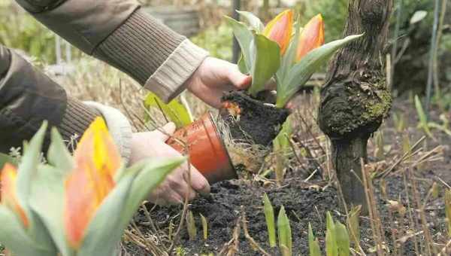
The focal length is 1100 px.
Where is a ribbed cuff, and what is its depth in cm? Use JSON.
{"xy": [139, 46], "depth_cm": 158.7}
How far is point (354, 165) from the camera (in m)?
1.497
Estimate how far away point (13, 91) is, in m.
1.320
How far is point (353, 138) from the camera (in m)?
1.482
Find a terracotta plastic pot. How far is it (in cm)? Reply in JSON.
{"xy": [204, 149], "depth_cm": 144.9}
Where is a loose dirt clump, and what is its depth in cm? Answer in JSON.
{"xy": [252, 118], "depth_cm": 147.5}
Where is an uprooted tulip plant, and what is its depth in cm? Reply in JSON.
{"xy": [273, 64], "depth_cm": 141.5}
